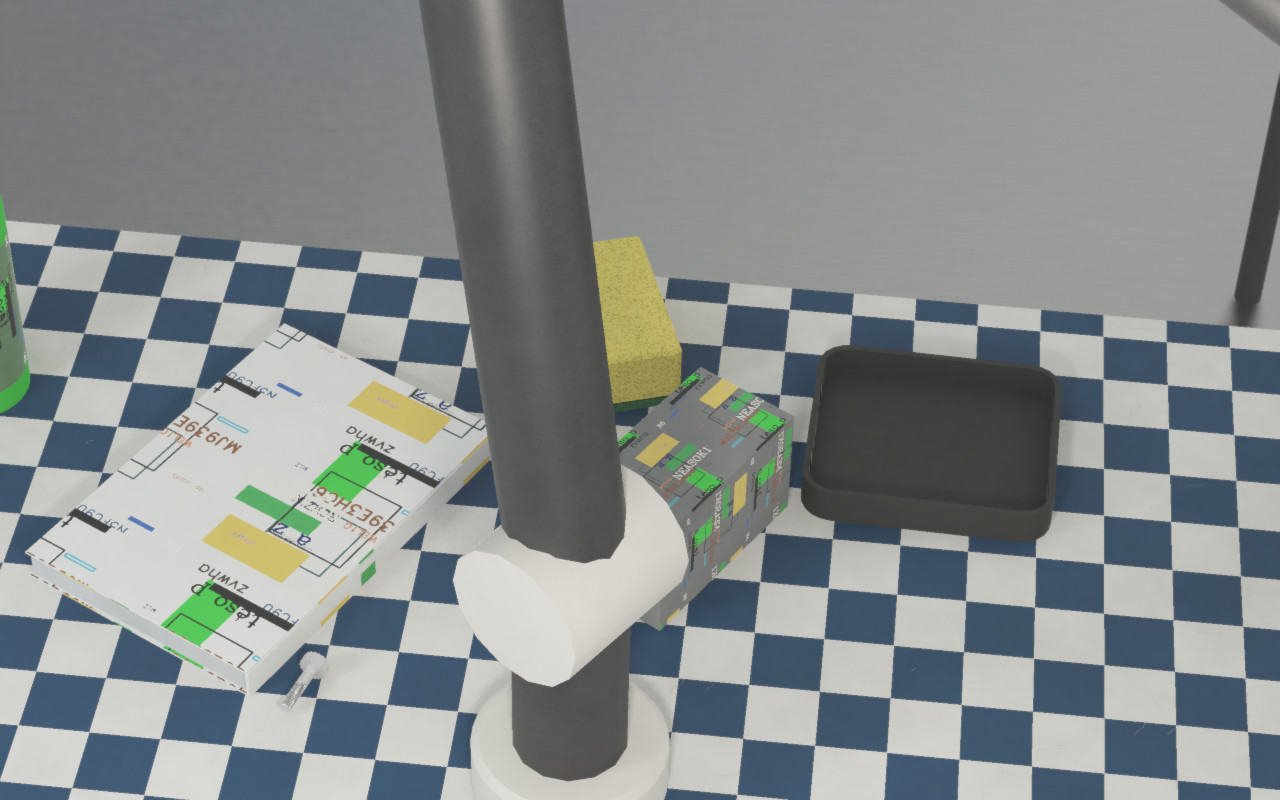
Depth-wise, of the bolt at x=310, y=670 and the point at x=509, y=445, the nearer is the point at x=509, y=445.
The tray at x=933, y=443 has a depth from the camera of 5.6 ft.
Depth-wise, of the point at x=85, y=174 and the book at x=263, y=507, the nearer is the book at x=263, y=507.
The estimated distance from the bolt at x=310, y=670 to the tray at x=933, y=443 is 1.2 ft.
